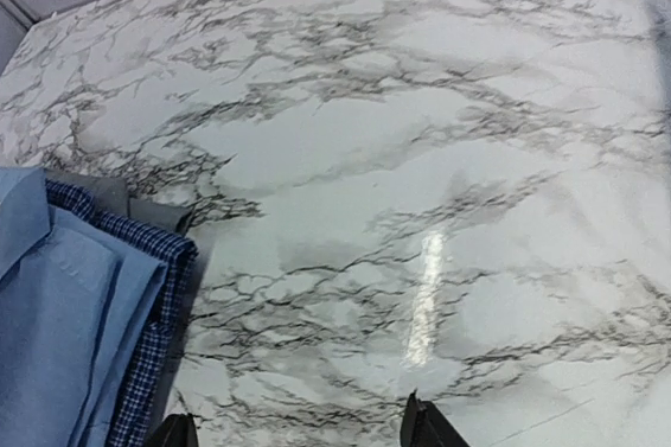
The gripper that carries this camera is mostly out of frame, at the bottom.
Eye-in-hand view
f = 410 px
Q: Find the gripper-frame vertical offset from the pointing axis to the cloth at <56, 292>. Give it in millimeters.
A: 41 millimeters down
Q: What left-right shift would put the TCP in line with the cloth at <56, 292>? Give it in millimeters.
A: 136 millimeters left
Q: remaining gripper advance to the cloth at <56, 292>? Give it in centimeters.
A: approx. 11.4 centimeters
